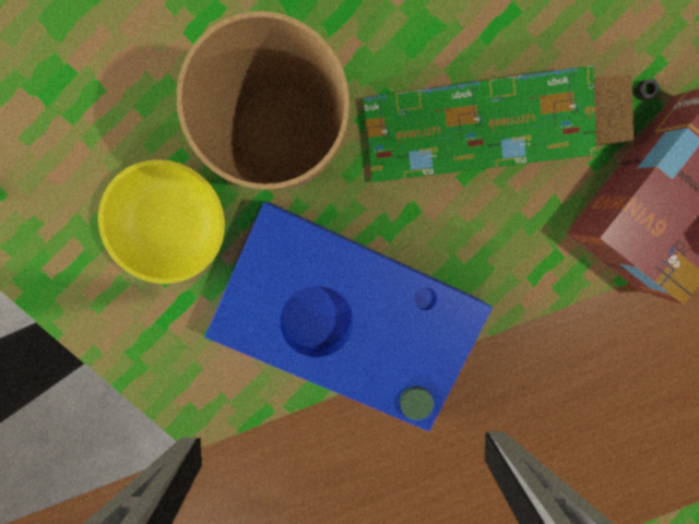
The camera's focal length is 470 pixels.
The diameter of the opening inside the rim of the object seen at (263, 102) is 7.5cm.
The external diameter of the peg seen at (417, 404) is 2.3cm.
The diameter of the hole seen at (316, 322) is 5.0cm.
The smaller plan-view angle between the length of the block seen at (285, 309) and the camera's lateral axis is 25°.
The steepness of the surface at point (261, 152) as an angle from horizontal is 0°.
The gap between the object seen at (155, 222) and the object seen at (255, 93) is 2.4cm.
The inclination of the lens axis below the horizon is 81°.
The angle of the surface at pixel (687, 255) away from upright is 90°.
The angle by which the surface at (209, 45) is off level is 90°.
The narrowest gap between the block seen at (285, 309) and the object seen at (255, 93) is 1.1cm.
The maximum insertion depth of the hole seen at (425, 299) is 0.5cm.
